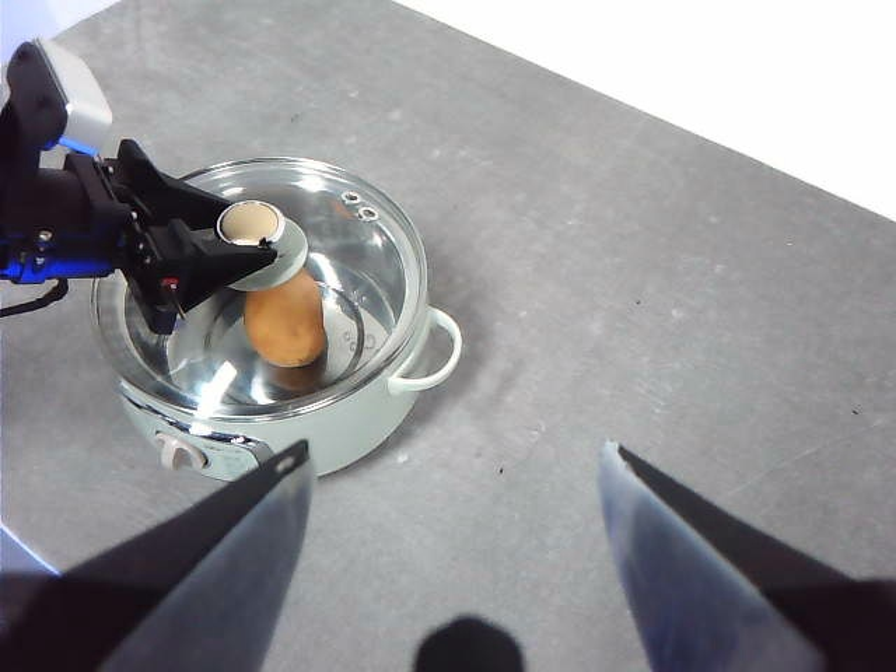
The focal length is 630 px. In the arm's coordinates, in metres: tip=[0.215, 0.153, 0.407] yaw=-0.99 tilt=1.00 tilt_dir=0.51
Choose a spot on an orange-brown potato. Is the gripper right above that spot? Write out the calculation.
Orange-brown potato: at (289, 322)
Where the gripper would land: below the image
Gap right in the image ~ -0.098 m
Gap up in the image ~ 0.233 m
Image right, in the arm's axes = (cos(yaw), sin(yaw)) = (cos(-0.99), sin(-0.99)) = (0.549, -0.836)
Image up, in the arm's axes = (-sin(yaw), cos(yaw)) = (0.836, 0.549)
Move = gap right * image right + gap up * image up = -0.098 * (0.549, -0.836) + 0.233 * (0.836, 0.549) = (0.141, 0.210) m
Target = tip + move = (0.215, 0.153) + (0.141, 0.210) = (0.356, 0.363) m
Length of the move = sqrt(0.141**2 + 0.210**2) = 0.253 m
Lined up (within 0.02 m)? 0.253 >= 0.02, so no
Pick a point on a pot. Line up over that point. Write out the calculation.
Pot: at (366, 420)
Where the gripper would land: below the image
Gap right in the image ~ -0.032 m
Gap up in the image ~ 0.163 m
Image right, in the arm's axes = (cos(yaw), sin(yaw)) = (cos(-0.99), sin(-0.99)) = (0.549, -0.836)
Image up, in the arm's axes = (-sin(yaw), cos(yaw)) = (0.836, 0.549)
Move = gap right * image right + gap up * image up = -0.032 * (0.549, -0.836) + 0.163 * (0.836, 0.549) = (0.119, 0.116) m
Target = tip + move = (0.215, 0.153) + (0.119, 0.116) = (0.334, 0.269) m
Length of the move = sqrt(0.119**2 + 0.116**2) = 0.166 m
Lined up already (within 0.02 m)? 0.166 >= 0.02, so no
